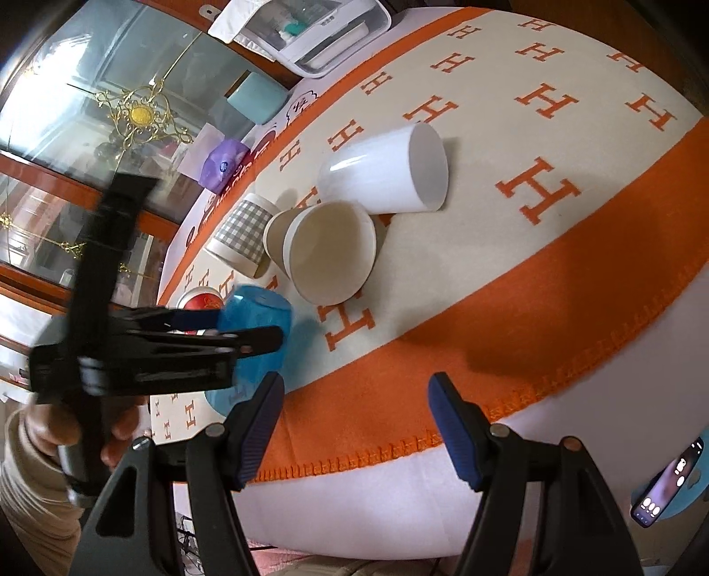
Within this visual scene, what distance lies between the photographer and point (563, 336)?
0.114 metres

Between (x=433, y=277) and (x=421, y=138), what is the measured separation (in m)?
0.094

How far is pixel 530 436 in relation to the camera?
0.111m

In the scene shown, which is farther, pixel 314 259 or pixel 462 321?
pixel 314 259

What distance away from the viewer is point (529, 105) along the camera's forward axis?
0.483 feet

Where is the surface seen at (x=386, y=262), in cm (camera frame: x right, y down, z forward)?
(2.3, -3.1, 20.0)

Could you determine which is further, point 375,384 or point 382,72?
point 382,72

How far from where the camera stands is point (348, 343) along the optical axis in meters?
0.202

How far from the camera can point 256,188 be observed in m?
0.400

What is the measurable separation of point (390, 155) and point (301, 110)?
401 millimetres

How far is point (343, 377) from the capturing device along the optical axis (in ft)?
0.645

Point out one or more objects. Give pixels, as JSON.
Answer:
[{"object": "blue cup", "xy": [262, 324]}, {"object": "phone", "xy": [668, 483]}]

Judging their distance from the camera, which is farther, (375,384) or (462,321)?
(375,384)

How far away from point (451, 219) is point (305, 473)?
0.752 ft

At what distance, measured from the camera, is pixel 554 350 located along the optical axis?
0.380ft

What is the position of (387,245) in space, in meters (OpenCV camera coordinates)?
(0.025, -0.045, 0.203)

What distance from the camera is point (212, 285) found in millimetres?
402

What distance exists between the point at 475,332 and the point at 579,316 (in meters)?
0.064
